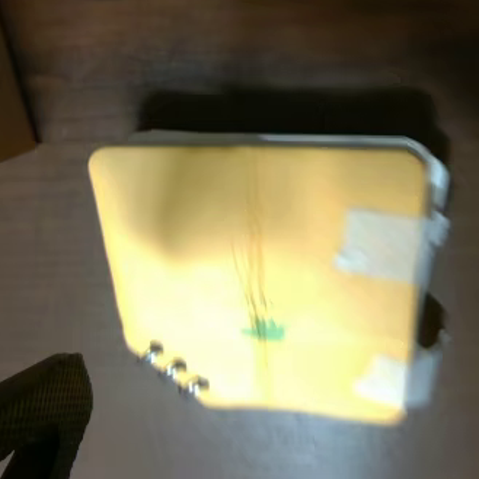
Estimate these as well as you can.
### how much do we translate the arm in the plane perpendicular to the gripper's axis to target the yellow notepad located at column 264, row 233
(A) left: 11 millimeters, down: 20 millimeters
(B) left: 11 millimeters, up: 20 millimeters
B

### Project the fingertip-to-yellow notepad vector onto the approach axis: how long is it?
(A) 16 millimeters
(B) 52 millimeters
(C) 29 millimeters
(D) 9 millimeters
C

